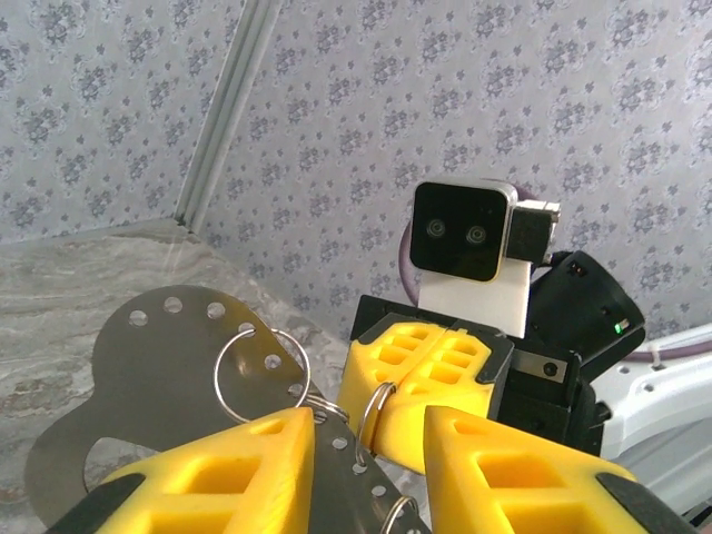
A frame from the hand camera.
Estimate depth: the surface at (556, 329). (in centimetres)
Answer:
Somewhere near 24.4 cm.
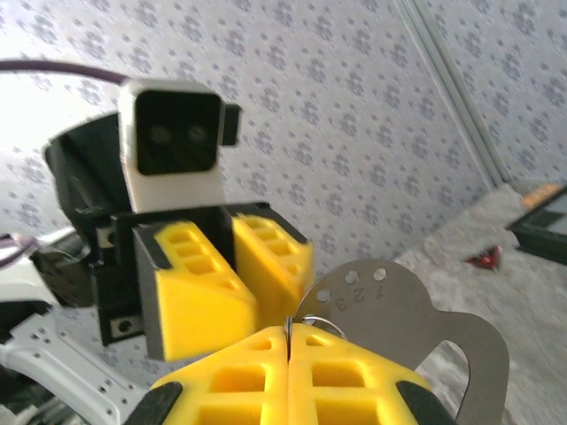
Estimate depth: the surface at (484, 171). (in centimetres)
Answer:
Somewhere near 80.1 cm.
